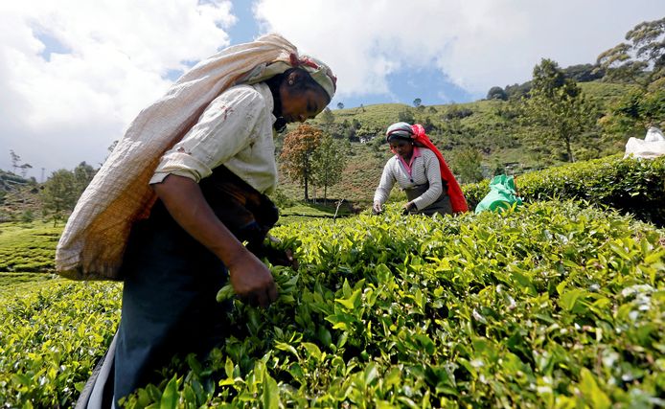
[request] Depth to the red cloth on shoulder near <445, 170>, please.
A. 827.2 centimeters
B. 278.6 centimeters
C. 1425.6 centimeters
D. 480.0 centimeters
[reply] B. 278.6 centimeters
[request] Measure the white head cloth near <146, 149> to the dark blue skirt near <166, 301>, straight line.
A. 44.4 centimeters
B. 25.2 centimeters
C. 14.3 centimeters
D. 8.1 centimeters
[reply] A. 44.4 centimeters
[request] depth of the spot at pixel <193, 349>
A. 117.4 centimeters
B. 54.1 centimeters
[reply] A. 117.4 centimeters
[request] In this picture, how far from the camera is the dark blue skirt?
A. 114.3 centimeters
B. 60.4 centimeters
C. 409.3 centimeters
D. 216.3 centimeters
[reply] A. 114.3 centimeters
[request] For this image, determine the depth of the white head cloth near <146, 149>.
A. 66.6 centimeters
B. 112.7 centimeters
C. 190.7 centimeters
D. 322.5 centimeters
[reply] B. 112.7 centimeters
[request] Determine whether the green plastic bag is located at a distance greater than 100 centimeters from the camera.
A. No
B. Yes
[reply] B. Yes
